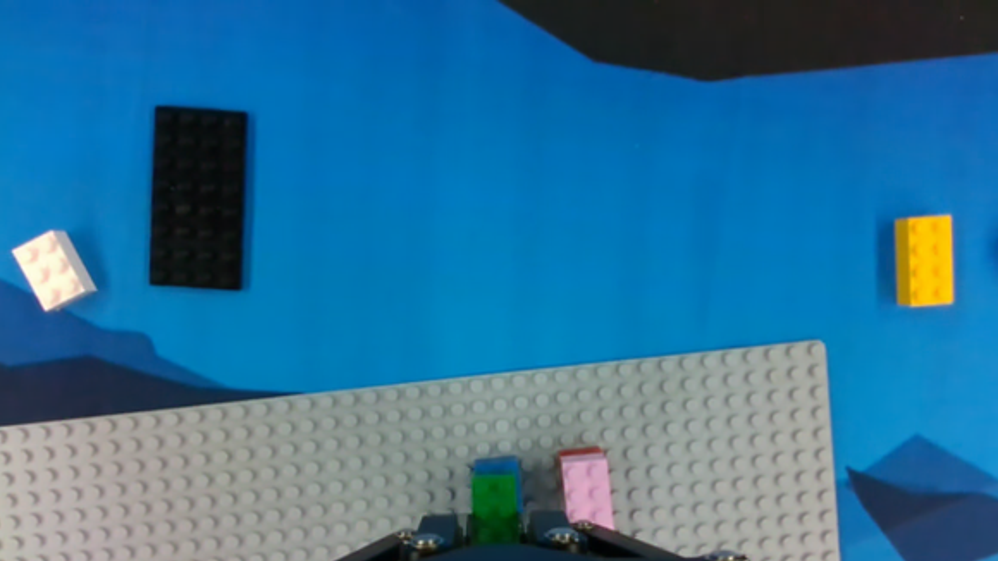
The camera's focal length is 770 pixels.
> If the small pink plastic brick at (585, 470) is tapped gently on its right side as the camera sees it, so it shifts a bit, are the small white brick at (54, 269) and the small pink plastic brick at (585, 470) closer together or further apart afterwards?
closer together
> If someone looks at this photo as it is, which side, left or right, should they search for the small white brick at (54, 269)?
left
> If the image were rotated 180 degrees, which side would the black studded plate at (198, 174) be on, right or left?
right
